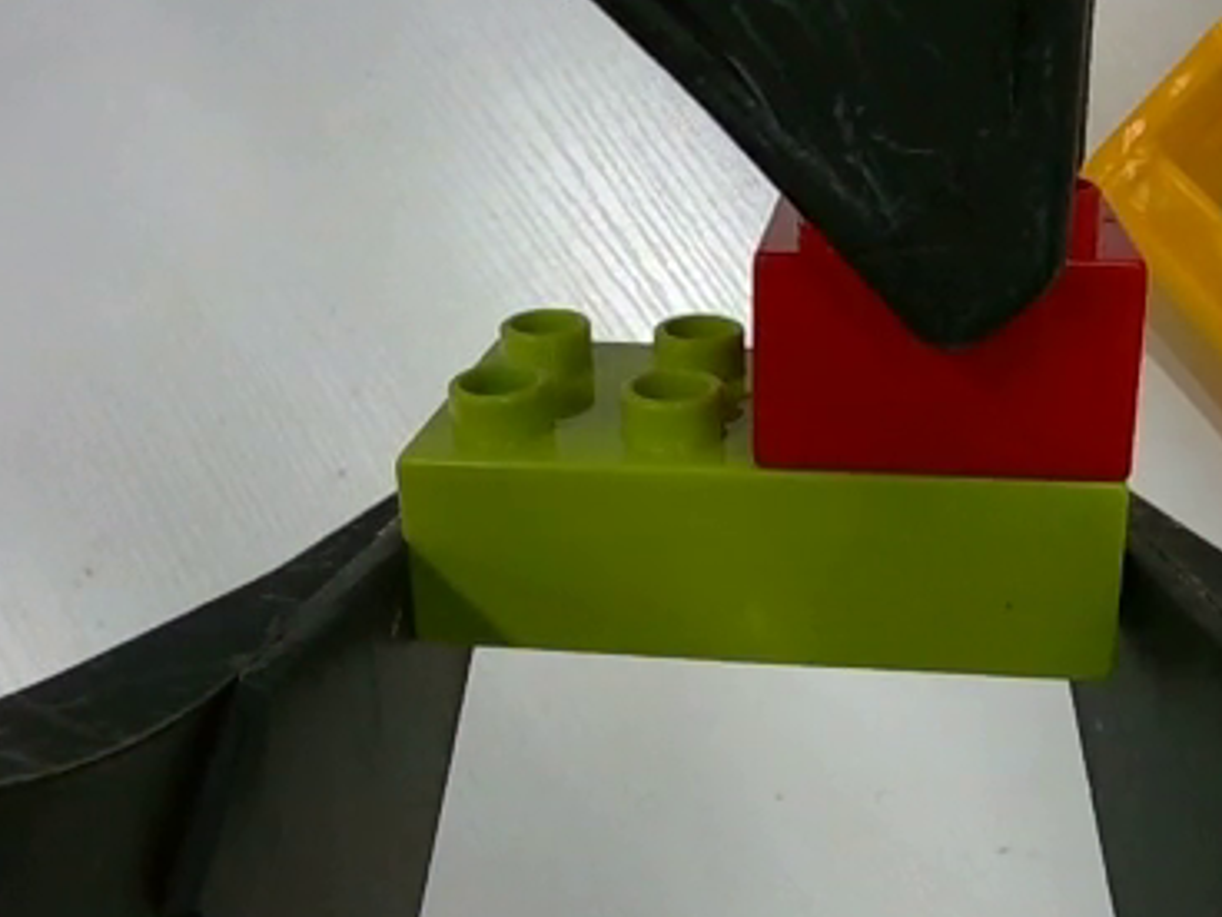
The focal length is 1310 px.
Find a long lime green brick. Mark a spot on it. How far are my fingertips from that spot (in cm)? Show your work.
Where the fingertips would meet: at (762, 500), depth ≈ 14.9 cm
Long lime green brick: at (586, 503), depth ≈ 11.4 cm
Forward = object depth - fingertip depth = 11.4 - 14.9 = -3.5 cm
Right of the fingertips ≈ -1.5 cm
Down from the fingertips ≈ -0.5 cm
Distance = √(forward² + right² + down²) = √((-3.5)² + (-1.5)² + (-0.5)²) = 3.8 cm
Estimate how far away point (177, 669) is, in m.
0.089
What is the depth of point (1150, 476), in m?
0.400
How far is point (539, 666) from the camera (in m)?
0.365
